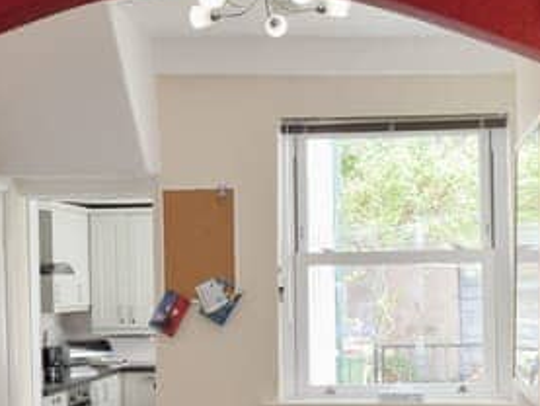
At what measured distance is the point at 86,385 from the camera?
7954 millimetres

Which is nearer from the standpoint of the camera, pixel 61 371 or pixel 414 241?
pixel 414 241

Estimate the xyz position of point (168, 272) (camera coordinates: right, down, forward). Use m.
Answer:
(-0.52, 0.36, 6.09)

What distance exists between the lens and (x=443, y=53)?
611 centimetres

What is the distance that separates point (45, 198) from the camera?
6.35m

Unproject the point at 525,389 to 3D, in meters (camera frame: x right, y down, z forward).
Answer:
(0.99, 0.73, 4.67)

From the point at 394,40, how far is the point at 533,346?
2.21m

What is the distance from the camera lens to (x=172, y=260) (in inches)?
240

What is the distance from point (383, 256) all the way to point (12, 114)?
2.02 meters

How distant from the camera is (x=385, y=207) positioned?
6.22 metres

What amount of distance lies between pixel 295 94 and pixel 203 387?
1.58 m

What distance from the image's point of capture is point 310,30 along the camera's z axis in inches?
235

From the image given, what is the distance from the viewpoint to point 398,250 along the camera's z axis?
20.3 ft

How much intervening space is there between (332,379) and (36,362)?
166 cm

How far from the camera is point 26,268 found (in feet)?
21.0

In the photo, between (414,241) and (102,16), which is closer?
(102,16)

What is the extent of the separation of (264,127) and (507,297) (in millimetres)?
1507

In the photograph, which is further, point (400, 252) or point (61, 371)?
point (61, 371)

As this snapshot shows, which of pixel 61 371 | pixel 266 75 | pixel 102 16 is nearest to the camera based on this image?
pixel 102 16

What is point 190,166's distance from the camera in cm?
615

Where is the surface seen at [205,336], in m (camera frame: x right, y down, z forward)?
(-0.33, 0.69, 6.08)

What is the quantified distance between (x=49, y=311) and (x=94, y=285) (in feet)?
5.11

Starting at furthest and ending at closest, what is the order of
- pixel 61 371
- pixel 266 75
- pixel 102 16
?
pixel 61 371 → pixel 266 75 → pixel 102 16
